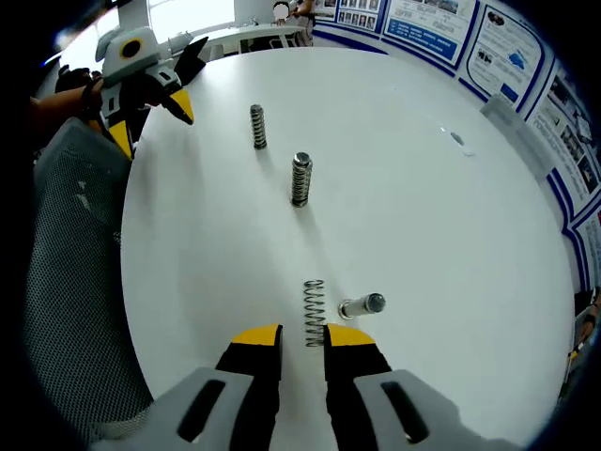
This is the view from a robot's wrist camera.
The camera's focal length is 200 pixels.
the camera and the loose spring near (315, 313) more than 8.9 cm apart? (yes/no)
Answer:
Yes.
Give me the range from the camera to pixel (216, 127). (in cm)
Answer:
Close to 24.3 cm.
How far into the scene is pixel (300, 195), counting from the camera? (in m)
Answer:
Depth: 0.175 m.
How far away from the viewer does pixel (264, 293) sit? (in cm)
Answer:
15.0 cm or so.
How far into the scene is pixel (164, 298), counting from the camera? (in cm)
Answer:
Around 13.9 cm.
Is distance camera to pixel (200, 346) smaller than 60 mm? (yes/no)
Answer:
No.
